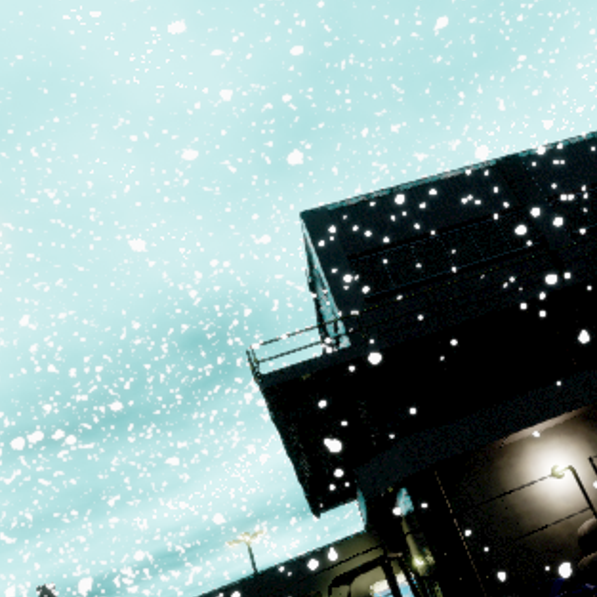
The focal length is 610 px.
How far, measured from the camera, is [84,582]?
24.7ft

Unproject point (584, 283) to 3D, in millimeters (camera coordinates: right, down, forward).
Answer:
(8482, -455, 16727)

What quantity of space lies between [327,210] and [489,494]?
11456 millimetres

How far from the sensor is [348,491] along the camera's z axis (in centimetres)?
3052

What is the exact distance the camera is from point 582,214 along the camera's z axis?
21806 millimetres

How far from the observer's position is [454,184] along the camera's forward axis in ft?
75.4

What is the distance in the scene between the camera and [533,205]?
21.9 m

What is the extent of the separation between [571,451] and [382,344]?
699 cm

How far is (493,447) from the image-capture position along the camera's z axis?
56.6 feet

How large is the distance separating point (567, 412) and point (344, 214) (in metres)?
10.7

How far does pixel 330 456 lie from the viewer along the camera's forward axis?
80.5ft

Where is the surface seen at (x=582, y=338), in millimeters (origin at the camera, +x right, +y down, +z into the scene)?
(5069, 708, 10064)

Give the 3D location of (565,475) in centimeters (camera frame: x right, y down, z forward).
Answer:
(807, 532, 1711)

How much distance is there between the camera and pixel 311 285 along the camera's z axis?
27.1 m

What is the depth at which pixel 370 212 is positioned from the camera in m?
22.7
